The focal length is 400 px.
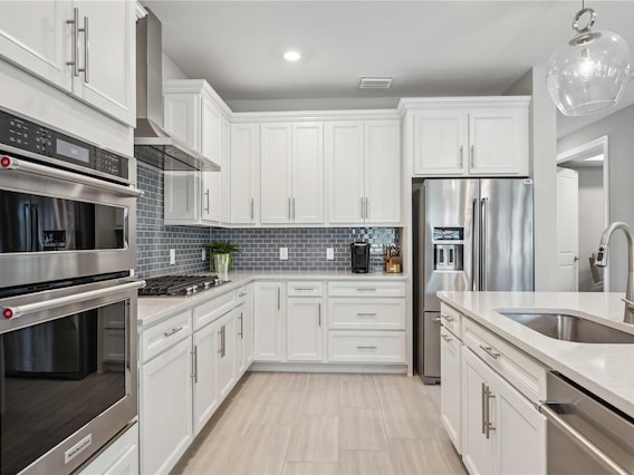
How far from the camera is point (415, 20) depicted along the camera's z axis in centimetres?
276

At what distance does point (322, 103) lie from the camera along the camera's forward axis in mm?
4281

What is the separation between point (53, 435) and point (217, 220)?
255 cm

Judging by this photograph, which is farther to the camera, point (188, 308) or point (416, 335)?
point (416, 335)

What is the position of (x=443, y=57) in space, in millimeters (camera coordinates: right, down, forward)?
(1062, -1511, 3312)

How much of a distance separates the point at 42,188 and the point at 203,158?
5.87ft

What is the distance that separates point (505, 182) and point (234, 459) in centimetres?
295

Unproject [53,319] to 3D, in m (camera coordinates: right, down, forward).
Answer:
(-0.71, 0.22, 1.07)

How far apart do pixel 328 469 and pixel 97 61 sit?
2.16m

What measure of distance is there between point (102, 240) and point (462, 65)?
3305mm

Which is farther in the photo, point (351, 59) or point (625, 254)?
point (625, 254)

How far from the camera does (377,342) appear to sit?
3.61 m

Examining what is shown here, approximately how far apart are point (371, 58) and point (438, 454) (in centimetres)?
295

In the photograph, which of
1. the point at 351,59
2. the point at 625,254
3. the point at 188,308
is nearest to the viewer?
the point at 188,308

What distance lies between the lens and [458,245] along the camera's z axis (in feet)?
11.2

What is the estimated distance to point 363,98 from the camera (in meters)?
4.22

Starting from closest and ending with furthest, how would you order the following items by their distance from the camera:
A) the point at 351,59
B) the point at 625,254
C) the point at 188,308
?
the point at 188,308, the point at 351,59, the point at 625,254

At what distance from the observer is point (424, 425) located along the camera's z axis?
2636 mm

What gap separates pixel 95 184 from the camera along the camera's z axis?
1195 millimetres

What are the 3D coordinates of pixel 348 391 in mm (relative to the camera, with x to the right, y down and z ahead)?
(261, 1264, 3239)

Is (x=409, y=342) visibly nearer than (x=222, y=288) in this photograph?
No

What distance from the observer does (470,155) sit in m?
3.61

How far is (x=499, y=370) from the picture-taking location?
1.53m
